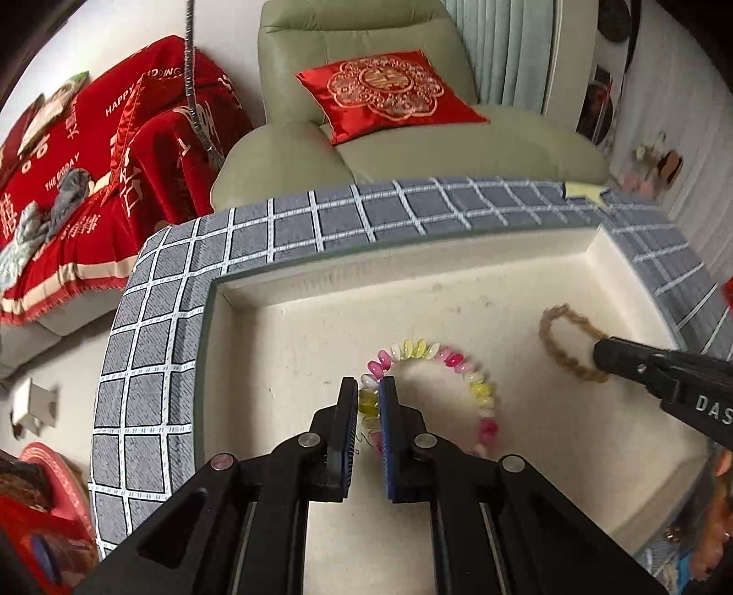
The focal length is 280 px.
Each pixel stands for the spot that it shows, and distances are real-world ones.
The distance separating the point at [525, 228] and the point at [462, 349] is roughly 9.6 cm.
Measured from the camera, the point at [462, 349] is 14.8 cm away.
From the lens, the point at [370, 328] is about 15.8 cm away.
